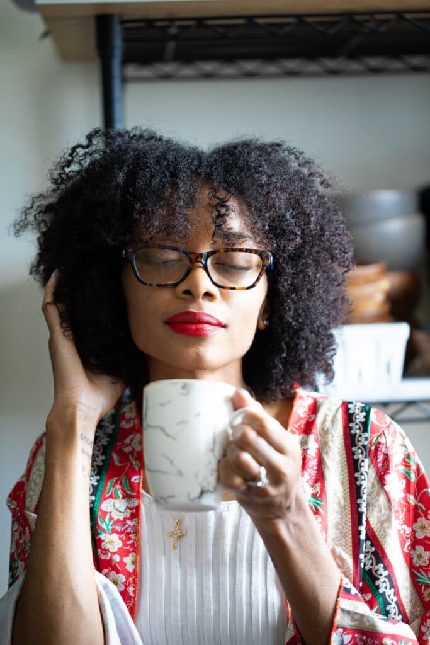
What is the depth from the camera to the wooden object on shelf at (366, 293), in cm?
118.0
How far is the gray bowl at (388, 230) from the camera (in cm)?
123.8
